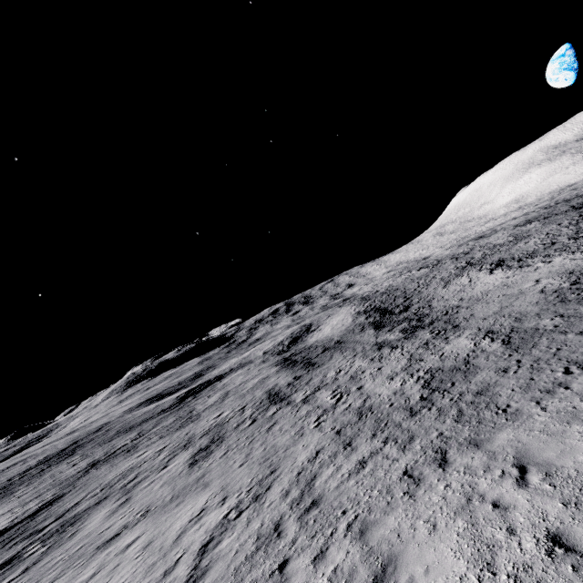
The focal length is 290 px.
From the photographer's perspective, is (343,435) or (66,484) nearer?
(343,435)

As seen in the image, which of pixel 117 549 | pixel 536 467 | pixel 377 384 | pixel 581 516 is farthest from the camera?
pixel 377 384

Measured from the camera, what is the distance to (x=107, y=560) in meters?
12.1

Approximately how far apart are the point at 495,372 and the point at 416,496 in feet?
28.0

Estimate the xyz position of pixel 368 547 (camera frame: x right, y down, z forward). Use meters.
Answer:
(1.71, 5.67, 6.47)

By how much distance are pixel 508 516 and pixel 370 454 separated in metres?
5.60

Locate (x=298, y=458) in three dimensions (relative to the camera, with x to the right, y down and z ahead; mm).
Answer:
(310, 7580, 13219)

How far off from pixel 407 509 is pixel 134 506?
17.2 metres

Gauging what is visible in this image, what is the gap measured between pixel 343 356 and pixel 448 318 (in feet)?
36.2

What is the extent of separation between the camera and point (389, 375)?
19469 millimetres

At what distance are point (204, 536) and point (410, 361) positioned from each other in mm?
15812

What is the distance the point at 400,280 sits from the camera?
7288 centimetres

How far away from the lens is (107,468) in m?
28.3

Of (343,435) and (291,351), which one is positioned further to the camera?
(291,351)

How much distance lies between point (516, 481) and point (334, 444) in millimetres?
7700

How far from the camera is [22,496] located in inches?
1233

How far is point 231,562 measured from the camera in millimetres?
8219

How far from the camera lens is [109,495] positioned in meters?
21.0

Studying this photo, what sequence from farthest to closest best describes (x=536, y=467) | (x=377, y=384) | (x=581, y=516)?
(x=377, y=384) → (x=536, y=467) → (x=581, y=516)

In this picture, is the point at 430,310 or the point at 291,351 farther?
the point at 291,351

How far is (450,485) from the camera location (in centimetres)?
720

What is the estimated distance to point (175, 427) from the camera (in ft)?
107

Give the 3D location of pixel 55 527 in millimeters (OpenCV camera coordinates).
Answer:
(-15699, 15699, 19359)
